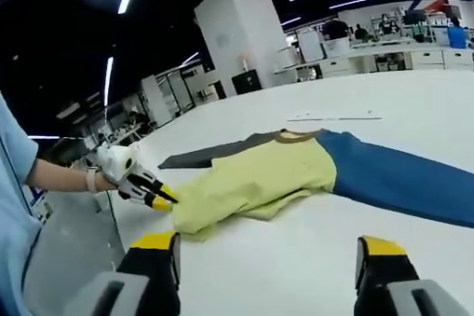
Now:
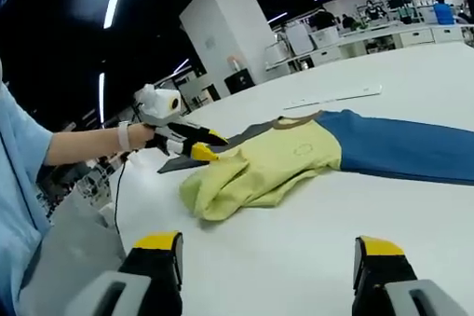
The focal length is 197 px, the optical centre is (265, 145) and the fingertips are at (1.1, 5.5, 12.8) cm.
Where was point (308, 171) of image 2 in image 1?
[303, 191]
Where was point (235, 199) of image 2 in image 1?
[231, 206]
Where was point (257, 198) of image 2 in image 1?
[253, 209]
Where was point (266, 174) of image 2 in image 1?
[263, 187]
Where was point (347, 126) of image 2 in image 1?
[346, 149]
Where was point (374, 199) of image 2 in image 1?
[361, 226]
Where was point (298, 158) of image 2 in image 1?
[295, 175]
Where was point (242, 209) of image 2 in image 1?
[237, 218]
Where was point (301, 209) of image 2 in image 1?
[293, 225]
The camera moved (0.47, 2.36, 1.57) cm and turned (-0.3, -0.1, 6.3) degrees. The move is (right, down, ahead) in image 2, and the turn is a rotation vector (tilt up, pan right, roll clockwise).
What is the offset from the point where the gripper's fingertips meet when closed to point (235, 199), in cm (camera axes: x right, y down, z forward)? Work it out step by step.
Same point in image 1: (231, 206)
Lens distortion: too large to triangulate
Estimated depth: about 26.8 cm
Right of the camera: about -4.3 cm
Down from the camera: about 7.7 cm
From the fingertips = (right, down, depth) - fingertips = (-4.3, 7.7, 26.8) - (1.1, 5.5, 12.8) = (-5.4, 2.2, 14.0) cm
Between the fingers? no
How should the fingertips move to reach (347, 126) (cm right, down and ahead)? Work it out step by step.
Same point in image 1: (346, 149)
Lens distortion: too large to triangulate
Estimated depth: about 33.1 cm
Right of the camera: about 14.7 cm
Down from the camera: about -3.5 cm
From the fingertips = (right, down, depth) - fingertips = (14.7, -3.5, 33.1) - (1.1, 5.5, 12.8) = (13.6, -9.0, 20.3) cm
Between the fingers? no
